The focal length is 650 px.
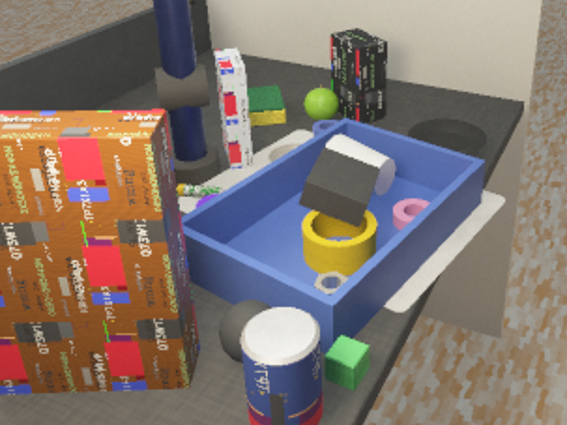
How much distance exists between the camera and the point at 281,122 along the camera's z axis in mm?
1253

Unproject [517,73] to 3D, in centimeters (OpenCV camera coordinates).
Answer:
(47.6, -27.9, 125.8)

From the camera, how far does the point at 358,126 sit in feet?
3.49

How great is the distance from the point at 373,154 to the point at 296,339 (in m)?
0.42

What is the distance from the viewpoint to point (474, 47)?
127.6 cm

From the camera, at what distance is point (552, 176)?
224.5cm

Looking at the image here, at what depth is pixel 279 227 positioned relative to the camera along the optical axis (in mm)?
966

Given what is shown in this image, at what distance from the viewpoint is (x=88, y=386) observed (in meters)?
0.75

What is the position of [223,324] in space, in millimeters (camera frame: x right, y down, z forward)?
(-61, 117, 739)

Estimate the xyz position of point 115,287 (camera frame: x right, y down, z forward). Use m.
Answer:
(-0.157, 0.068, 0.669)

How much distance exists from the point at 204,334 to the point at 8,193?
0.29 m

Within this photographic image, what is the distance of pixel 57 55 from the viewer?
1.24m

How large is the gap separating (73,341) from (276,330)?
212 millimetres

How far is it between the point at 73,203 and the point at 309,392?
0.909 feet

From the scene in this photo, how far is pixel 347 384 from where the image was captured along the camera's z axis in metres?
0.71

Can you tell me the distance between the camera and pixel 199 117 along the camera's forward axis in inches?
41.27

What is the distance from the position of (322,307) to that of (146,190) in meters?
0.24
